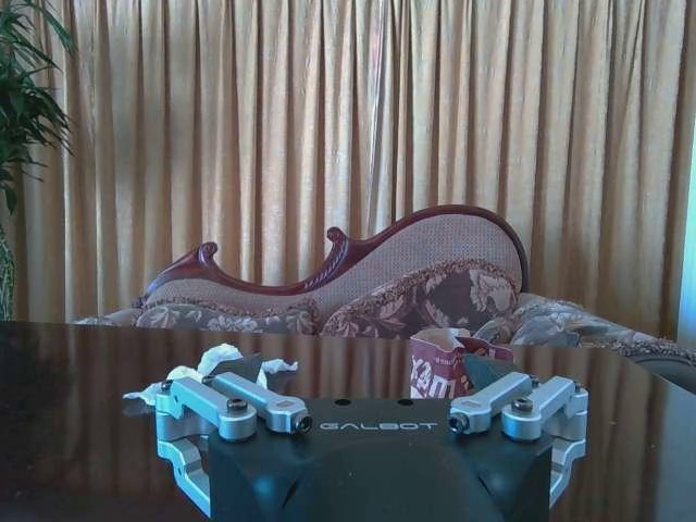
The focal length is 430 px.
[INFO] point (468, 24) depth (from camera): 222.8 cm
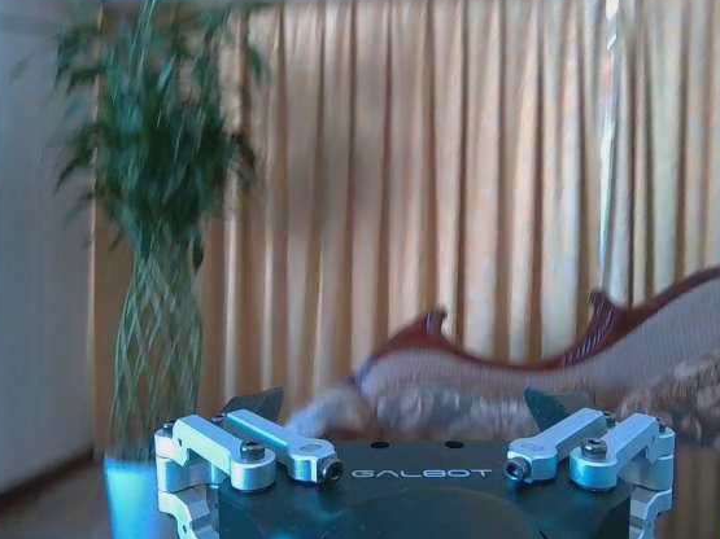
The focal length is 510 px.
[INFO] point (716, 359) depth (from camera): 143.3 cm
